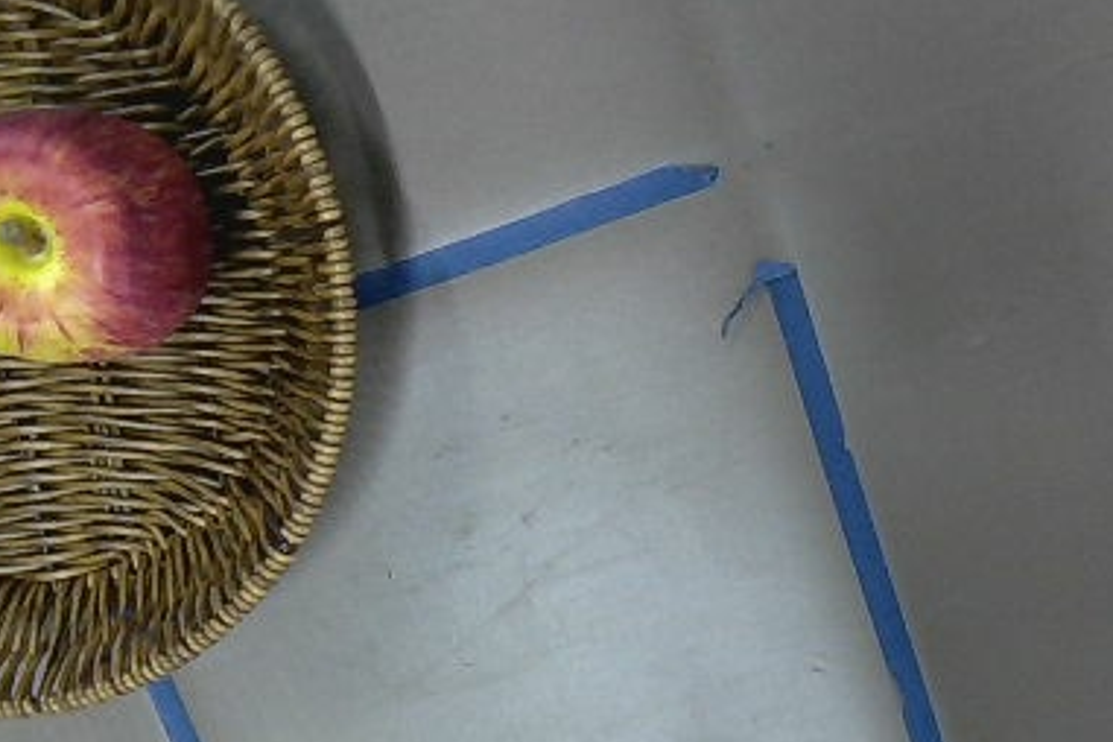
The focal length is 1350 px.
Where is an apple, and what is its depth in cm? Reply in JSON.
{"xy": [62, 226], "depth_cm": 34.8}
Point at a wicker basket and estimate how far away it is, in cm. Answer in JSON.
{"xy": [51, 533], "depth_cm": 42.7}
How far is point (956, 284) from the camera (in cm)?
40.4
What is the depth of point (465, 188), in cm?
40.3
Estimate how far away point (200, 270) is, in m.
0.374
